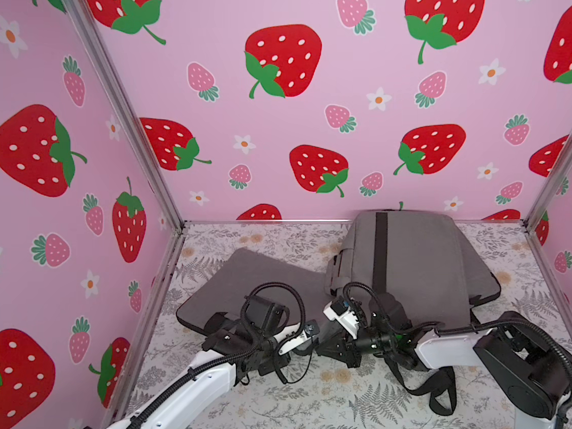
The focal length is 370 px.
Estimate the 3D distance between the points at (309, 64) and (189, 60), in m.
0.29
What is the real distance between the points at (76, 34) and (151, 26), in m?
0.15
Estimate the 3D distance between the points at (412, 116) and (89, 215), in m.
0.82
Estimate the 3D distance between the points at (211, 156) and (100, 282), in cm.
45.7
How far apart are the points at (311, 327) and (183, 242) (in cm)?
66.3
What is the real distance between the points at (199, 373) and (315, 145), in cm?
73.7
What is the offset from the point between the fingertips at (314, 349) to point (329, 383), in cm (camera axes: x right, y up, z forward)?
3.2, -9.1, 4.0
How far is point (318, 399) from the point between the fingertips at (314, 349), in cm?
12.2
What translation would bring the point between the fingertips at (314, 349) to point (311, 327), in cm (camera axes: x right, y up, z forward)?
-0.1, 7.3, -10.9
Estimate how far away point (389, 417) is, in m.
0.85
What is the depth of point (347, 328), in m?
0.80
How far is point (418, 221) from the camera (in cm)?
110.9
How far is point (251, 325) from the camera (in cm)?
65.1
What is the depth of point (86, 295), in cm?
82.5
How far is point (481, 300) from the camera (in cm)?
101.2
